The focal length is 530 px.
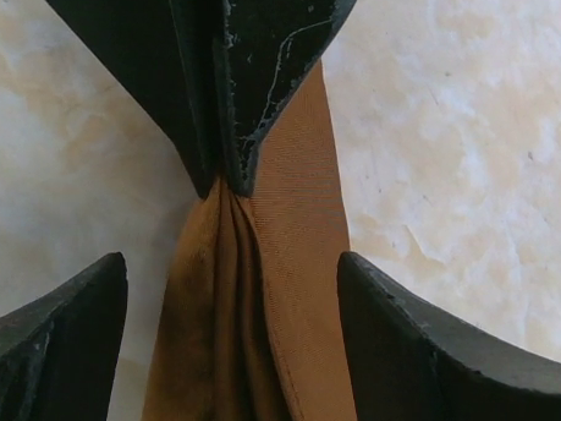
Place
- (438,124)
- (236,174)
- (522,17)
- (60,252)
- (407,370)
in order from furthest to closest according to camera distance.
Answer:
(522,17) → (438,124) → (60,252) → (236,174) → (407,370)

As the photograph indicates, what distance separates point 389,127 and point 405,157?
0.015 meters

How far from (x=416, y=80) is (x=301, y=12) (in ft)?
0.575

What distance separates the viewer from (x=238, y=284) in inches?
6.46

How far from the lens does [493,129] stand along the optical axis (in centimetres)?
26.3

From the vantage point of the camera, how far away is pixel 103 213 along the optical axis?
0.169 m

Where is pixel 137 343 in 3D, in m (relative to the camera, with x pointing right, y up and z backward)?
(-0.046, -0.043, -0.170)

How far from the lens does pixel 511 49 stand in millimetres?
277

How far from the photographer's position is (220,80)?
0.312ft

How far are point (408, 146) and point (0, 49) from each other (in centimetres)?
16.5

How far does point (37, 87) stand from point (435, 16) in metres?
0.185

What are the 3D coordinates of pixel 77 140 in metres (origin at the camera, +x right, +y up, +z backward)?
(-0.066, 0.023, -0.167)

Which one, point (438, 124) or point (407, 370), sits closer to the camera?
point (407, 370)

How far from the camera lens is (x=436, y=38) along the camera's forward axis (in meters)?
0.252

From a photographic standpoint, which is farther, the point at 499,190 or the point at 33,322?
the point at 499,190

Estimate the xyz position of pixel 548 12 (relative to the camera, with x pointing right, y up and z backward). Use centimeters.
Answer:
(14.8, 10.9, -29.6)

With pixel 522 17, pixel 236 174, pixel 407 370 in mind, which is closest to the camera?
pixel 407 370

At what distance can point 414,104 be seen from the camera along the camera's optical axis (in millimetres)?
240

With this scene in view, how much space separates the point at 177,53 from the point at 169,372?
11.3 cm

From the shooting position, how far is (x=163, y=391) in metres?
0.168

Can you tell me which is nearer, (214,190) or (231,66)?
(231,66)

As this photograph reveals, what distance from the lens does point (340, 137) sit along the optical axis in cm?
21.8

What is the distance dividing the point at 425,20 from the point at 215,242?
16.2 centimetres
